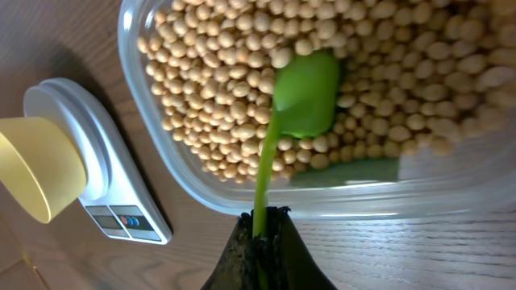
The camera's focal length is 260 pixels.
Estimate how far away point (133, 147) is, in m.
0.29
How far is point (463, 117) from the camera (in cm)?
8.6
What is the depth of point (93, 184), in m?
0.28
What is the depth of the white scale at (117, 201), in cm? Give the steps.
True size ≈ 21.7 cm
Opposite edges: (45, 80), (148, 242)
Size in pixels = sqrt((148 - 45)^2 + (242 - 80)^2) = 192 px
Distance from the camera = focal length * true size / size in pixels = 260 * 21.7 / 192 = 29.4 cm
